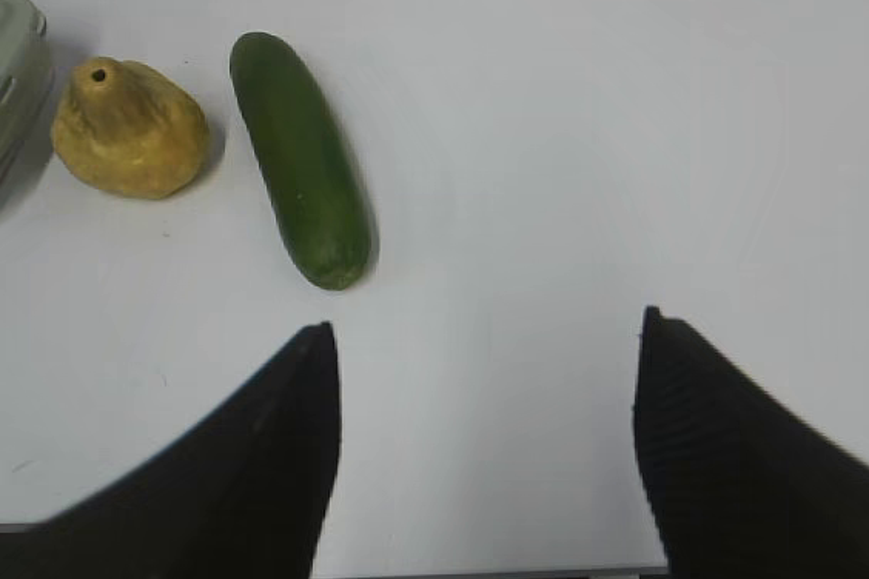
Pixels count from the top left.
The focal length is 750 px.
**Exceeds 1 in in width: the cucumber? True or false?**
true

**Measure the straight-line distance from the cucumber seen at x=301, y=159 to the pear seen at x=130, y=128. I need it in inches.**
around 3.1 in

